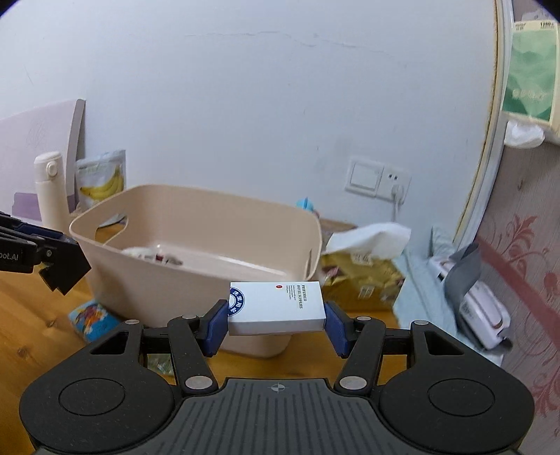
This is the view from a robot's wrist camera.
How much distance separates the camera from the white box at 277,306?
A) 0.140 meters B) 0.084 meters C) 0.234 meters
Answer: A
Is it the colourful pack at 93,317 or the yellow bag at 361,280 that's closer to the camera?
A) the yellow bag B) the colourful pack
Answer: B
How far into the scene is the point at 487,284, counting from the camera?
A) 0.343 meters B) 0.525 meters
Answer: B
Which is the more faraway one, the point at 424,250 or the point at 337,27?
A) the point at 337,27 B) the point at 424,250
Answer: B
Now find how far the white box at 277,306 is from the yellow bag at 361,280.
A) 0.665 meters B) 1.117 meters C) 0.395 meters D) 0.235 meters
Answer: D
